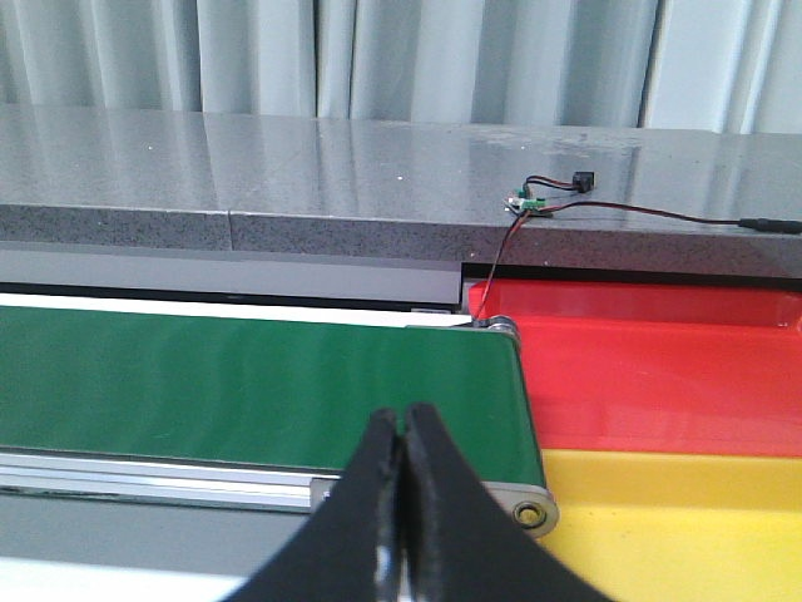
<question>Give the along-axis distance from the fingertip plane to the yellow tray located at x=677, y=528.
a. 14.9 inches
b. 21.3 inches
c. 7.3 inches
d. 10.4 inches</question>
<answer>c.</answer>
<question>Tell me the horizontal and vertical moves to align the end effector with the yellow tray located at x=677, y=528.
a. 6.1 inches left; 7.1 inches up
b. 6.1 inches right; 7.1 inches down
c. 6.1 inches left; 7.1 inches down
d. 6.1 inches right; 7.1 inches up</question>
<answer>b.</answer>
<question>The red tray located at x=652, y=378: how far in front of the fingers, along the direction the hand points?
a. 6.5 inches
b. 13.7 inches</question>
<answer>b.</answer>
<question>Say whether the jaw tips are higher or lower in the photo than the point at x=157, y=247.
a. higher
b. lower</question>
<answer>b.</answer>
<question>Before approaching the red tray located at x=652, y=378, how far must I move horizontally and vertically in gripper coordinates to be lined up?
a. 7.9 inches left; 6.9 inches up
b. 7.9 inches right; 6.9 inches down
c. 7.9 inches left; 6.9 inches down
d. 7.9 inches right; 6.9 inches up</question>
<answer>b.</answer>
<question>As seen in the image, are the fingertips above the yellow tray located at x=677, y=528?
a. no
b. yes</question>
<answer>b.</answer>
